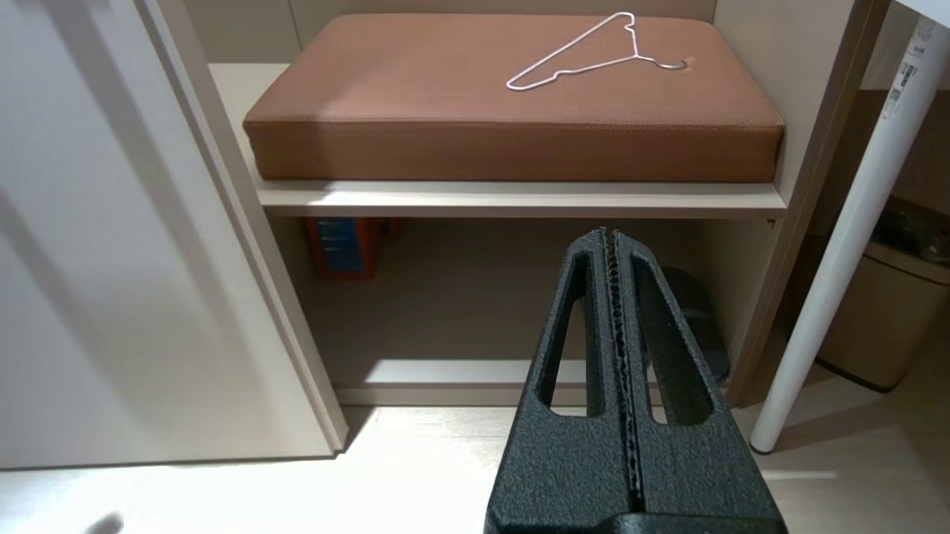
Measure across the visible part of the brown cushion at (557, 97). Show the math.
True size ≈ 65.6 cm
Opposite edges: (263, 96), (766, 99)
Size in pixels = sqrt((766 - 263)^2 + (99 - 96)^2) = 503 px
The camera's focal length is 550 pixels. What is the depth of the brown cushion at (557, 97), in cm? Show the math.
Distance = focal length * true size / size in pixels = 550 * 65.6 / 503 = 71.7 cm
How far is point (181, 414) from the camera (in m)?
0.795
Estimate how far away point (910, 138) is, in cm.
52.9
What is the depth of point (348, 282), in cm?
111.1
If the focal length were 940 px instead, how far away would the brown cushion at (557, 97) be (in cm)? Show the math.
Distance = focal length * true size / size in pixels = 940 * 65.6 / 503 = 122.6 cm
